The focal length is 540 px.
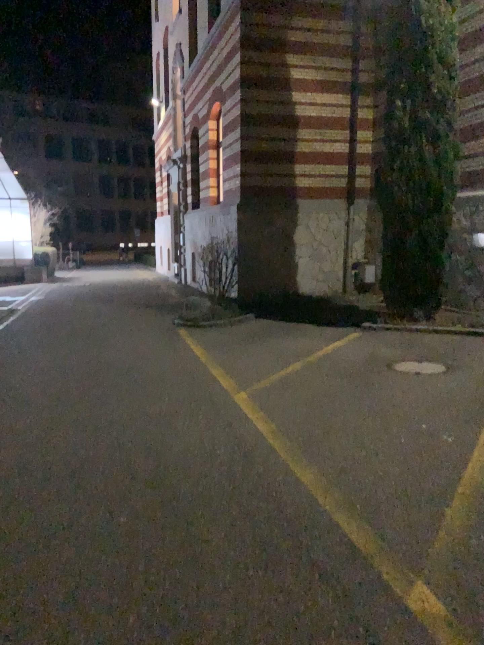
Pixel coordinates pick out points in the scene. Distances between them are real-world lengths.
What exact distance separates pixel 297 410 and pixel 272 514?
1.81 m

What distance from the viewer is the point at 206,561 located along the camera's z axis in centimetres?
258

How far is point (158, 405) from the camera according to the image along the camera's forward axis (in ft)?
16.3

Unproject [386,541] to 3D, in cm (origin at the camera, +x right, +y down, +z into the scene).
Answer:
(73, 114, 271)

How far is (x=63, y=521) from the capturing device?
2992mm

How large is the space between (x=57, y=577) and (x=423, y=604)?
5.35 ft

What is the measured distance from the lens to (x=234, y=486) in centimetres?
338

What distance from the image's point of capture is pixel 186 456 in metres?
3.86

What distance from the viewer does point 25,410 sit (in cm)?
490

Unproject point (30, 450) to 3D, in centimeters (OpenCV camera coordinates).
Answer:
(-158, 101, 402)

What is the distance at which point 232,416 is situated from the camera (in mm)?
4680

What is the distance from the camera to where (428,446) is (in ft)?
12.8

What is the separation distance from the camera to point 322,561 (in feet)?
8.41

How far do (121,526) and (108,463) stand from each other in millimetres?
881

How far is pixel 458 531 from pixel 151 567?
1571 mm

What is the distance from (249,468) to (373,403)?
1.74 m

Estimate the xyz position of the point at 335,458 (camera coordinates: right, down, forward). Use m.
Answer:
(0.66, 1.00, 3.75)
